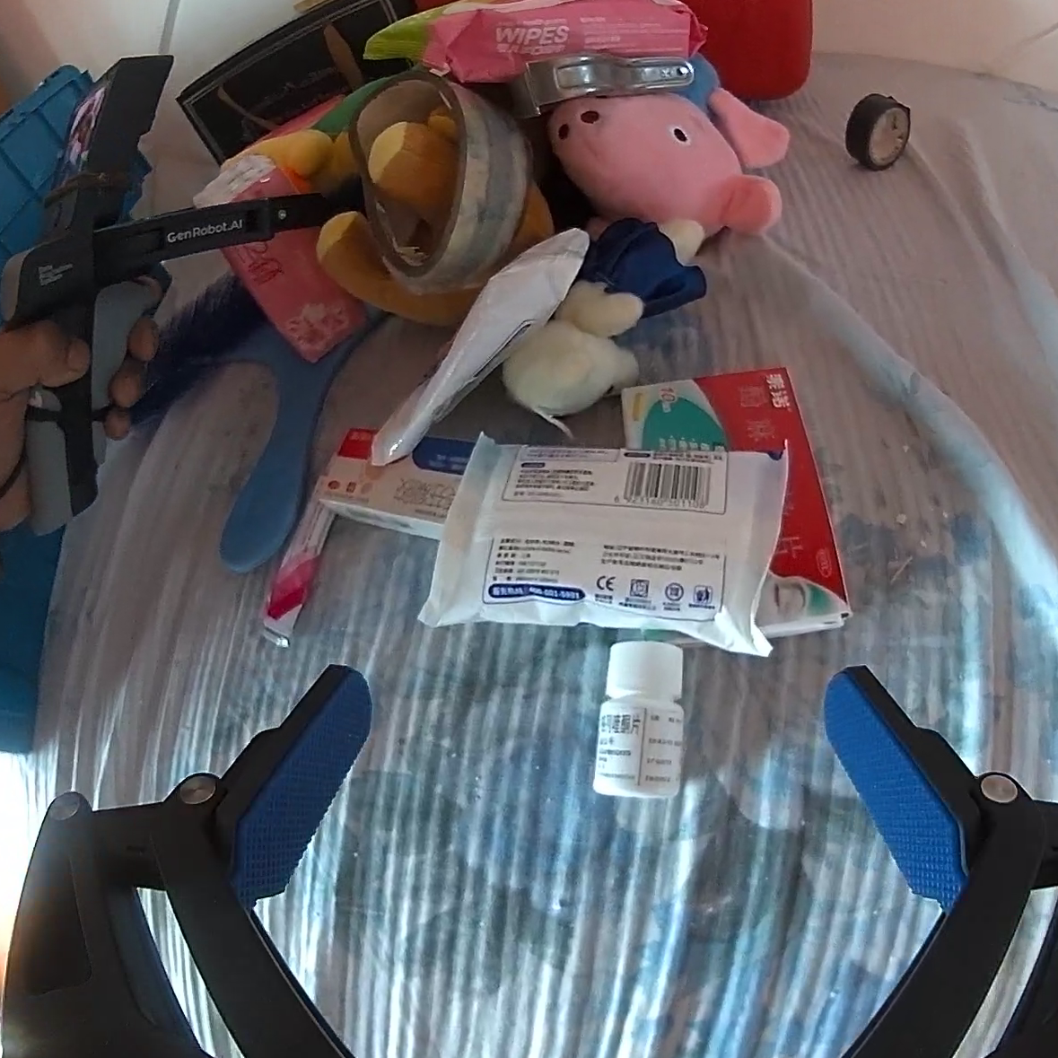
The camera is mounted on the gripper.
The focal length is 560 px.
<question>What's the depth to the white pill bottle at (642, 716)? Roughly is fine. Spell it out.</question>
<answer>sixteen centimetres</answer>
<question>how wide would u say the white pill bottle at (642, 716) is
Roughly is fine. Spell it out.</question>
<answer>three centimetres</answer>
